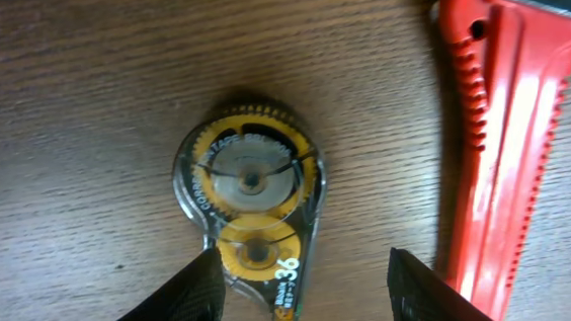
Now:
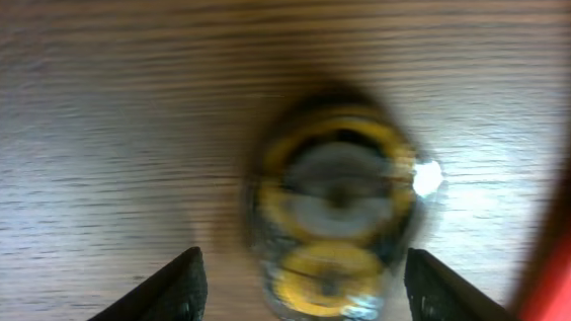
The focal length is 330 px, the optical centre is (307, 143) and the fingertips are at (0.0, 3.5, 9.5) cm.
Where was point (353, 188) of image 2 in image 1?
[264, 168]
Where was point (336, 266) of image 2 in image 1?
[261, 235]
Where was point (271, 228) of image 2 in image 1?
[204, 207]
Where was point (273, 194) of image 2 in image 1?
[202, 179]
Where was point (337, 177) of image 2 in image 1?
[250, 161]
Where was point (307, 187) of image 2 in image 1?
[227, 170]
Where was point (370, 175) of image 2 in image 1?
[275, 156]
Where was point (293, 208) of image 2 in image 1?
[219, 189]
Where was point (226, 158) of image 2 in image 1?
[166, 158]
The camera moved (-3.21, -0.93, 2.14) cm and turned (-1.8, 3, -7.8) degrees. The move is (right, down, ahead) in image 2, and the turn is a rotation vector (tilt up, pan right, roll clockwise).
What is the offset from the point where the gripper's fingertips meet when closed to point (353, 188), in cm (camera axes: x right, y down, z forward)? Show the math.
In image 1: (264, 168)
Lens distortion: small
Without the rotation = (264, 168) rotated by (1.8, -3, 7.8) degrees = (244, 151)
Disparity in x = 244 - 353 = -109 px
Pixels from centre = 244 - 307 = -63 px
Depth = (focal length * move right - pixels from centre * move ahead) / disparity = (330 * (-3.21) - (-63) * 2.14) / (-109) = (-1059.3 - (-134.82)) / (-109) = -924.48 / (-109) = 8.5 cm
Right of the camera = (x - centre x) * depth / focal length = (353 - 307) * 8.5 / 330 = 1.2 cm
Down from the camera = (y - centre y) * depth / focal length = (188 - 143) * 8.5 / 330 = 1.2 cm
From the fingertips = (right, down, depth) - fingertips = (1.2, 1.2, 8.5) - (0.0, 3.5, 9.5) = (1.2, -2.3, -1.0) cm
Is that point where the fingertips would close? no
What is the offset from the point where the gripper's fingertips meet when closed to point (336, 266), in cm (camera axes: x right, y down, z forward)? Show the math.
In image 1: (261, 235)
Lens distortion: small
Without the rotation = (261, 235) rotated by (1.8, -3, 7.8) degrees = (232, 217)
Disparity in x = 232 - 336 = -104 px
Pixels from centre = 232 - 307 = -75 px
Depth = (focal length * move right - pixels from centre * move ahead) / disparity = (330 * (-3.21) - (-75) * 2.14) / (-104) = (-1059.3 - (-160.5)) / (-104) = -898.8 / (-104) = 8.6 cm
Right of the camera = (x - centre x) * depth / focal length = (336 - 307) * 8.6 / 330 = 0.8 cm
Down from the camera = (y - centre y) * depth / focal length = (266 - 143) * 8.6 / 330 = 3.2 cm
From the fingertips = (right, down, depth) - fingertips = (0.8, 3.2, 8.6) - (0.0, 3.5, 9.5) = (0.8, -0.3, -0.9) cm
Is that point where the fingertips would close? yes
